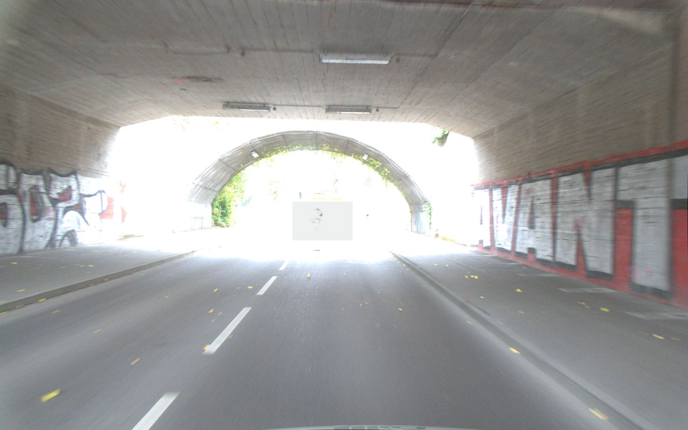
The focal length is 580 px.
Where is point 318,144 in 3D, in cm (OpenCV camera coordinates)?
(-204, -409, 3735)

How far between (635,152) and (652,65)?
5.06ft

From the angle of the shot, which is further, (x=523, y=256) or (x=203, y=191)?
(x=203, y=191)

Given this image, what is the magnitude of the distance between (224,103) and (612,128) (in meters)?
12.4

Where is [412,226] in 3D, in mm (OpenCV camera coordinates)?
(4434, 1009, 40422)

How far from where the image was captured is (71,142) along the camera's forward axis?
18308 millimetres

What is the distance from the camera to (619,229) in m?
11.4

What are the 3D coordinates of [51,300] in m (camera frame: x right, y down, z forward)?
(-5.09, 1.44, 9.86)

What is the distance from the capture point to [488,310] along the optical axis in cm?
868

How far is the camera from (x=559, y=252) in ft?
47.4

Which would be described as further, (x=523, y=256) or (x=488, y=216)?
(x=488, y=216)

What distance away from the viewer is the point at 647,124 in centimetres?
1056

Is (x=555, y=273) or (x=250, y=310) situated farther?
(x=555, y=273)

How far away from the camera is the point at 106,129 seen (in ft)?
69.1

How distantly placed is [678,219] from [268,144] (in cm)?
2744

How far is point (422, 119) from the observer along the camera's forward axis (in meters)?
22.4

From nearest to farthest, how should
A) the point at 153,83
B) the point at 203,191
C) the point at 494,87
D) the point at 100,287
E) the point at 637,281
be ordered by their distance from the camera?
the point at 637,281, the point at 100,287, the point at 494,87, the point at 153,83, the point at 203,191

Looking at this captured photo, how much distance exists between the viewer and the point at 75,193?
18718 mm

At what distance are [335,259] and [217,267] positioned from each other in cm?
447

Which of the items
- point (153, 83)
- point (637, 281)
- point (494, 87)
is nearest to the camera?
point (637, 281)

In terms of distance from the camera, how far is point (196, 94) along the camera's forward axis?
1797 centimetres

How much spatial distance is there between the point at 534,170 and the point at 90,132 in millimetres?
14507

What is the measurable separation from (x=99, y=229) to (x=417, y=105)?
1202cm
